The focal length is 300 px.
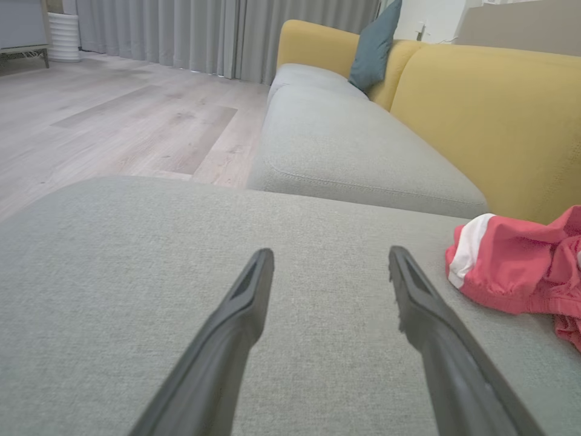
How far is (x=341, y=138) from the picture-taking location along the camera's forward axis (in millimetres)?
728

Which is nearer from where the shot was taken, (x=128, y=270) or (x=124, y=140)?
(x=128, y=270)

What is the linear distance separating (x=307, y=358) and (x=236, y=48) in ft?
12.08

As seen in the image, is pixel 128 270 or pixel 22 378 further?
pixel 128 270

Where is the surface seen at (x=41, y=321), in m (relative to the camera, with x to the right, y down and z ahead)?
(-0.168, 0.070, 0.212)

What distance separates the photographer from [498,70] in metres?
0.75

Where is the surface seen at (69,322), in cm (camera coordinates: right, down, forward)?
(-15.0, 7.1, 21.3)

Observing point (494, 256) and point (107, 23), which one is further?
point (107, 23)

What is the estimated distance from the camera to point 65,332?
20.6 centimetres

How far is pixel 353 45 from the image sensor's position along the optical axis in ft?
7.97

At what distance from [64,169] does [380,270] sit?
1.25 meters

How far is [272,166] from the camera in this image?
615 mm

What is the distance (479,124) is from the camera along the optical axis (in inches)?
30.79

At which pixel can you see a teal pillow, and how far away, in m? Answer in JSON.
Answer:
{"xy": [375, 45], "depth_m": 1.645}

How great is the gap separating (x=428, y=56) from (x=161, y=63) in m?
3.06

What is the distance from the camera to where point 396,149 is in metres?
0.72

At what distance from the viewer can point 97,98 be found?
1946mm

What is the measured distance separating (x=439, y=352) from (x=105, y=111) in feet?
6.85
